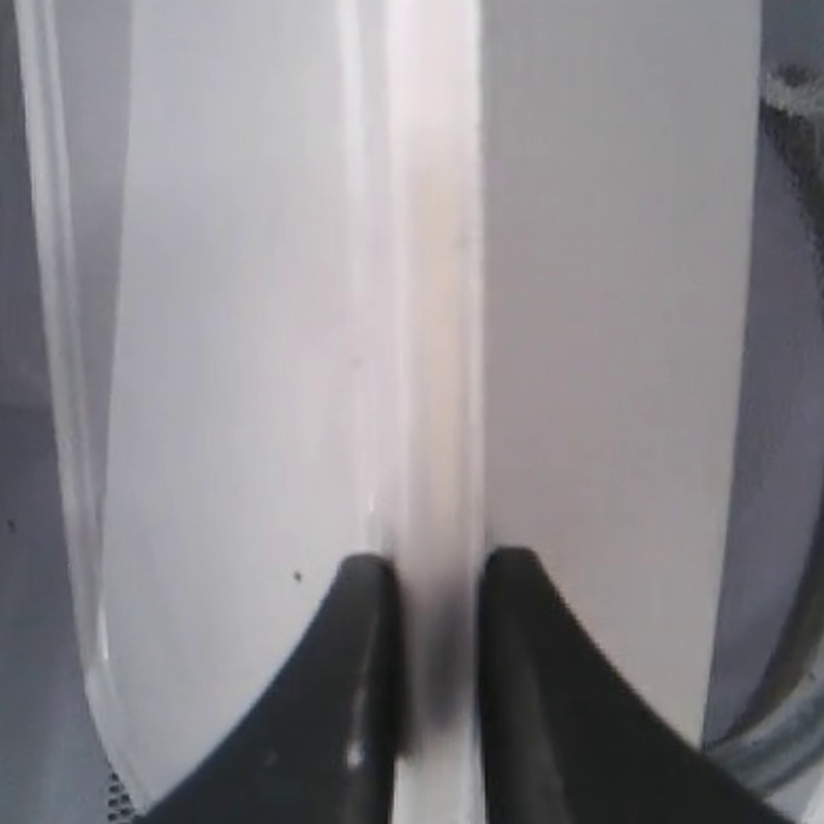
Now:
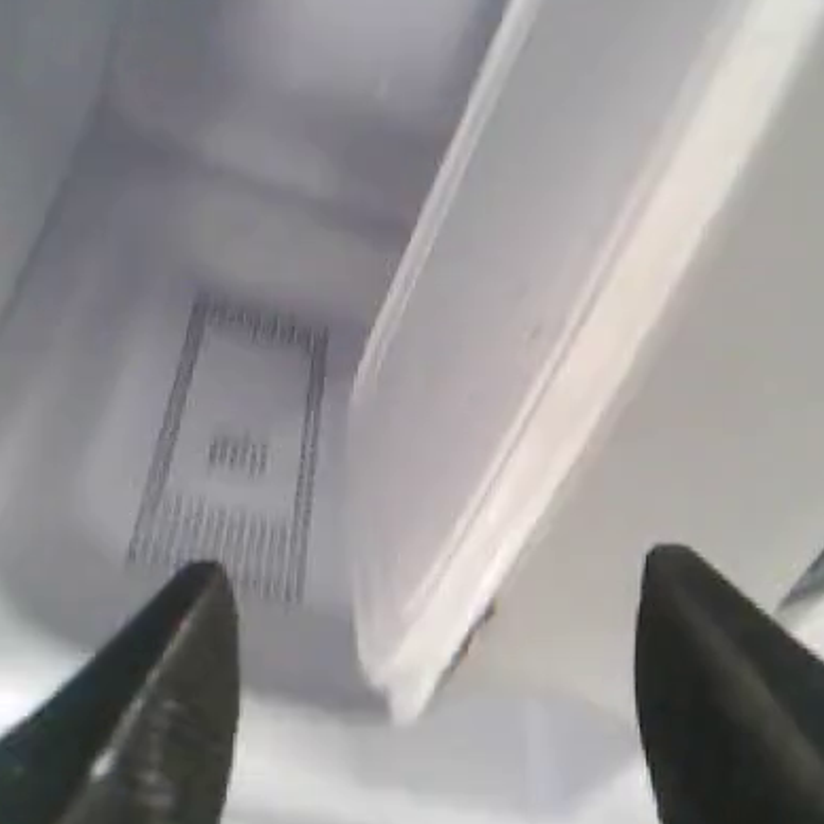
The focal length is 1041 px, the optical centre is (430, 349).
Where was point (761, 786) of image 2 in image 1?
on the gripper
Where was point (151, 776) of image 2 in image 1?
on the gripper
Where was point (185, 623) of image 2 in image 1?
on the gripper
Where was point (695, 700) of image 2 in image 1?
on the gripper
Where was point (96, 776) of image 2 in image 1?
on the gripper
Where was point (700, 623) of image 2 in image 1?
on the gripper
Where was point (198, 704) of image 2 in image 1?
on the gripper
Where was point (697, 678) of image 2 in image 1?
on the gripper
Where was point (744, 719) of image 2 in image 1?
on the gripper
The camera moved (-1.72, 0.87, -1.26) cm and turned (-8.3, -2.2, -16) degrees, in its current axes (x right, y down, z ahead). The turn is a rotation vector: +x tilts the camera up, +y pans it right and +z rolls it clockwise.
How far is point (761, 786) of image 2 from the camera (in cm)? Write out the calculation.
Same point in image 1: it moves with the camera, so can't triangulate
Depth by eye ≈ 7.9 cm
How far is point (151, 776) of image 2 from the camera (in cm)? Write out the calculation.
Same point in image 1: it moves with the camera, so can't triangulate
Depth by eye ≈ 8.5 cm
